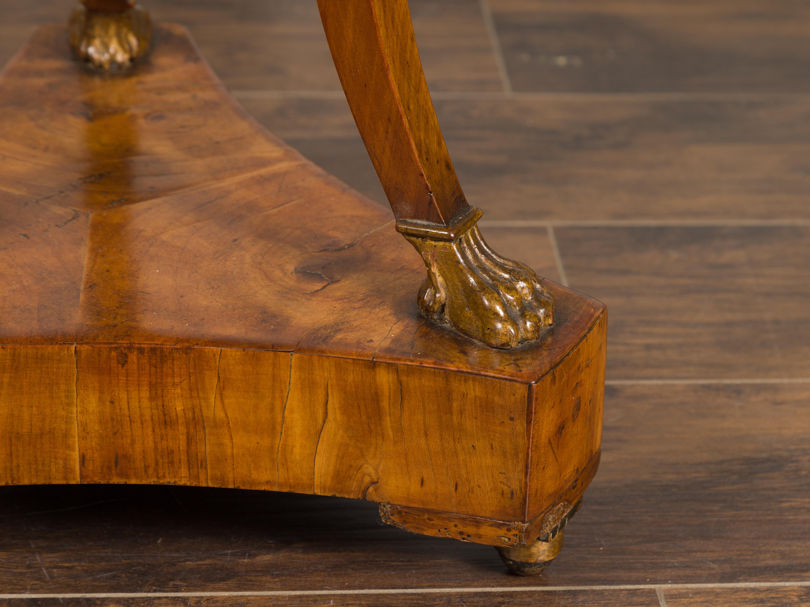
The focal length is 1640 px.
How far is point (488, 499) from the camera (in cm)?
65.6
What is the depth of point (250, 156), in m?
0.78
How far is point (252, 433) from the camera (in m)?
0.66
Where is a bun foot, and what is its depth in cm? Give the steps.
Position in the image: (531, 556)
Endpoints: (504, 563), (561, 547)
Size in the image = √((561 − 504)² + (563 − 547)²) = 59 px
Actual size ≈ 2.5 cm
Distance from the camera = focal length × actual size / size in the image = 1640 × 2.5 / 59 = 69.5 cm
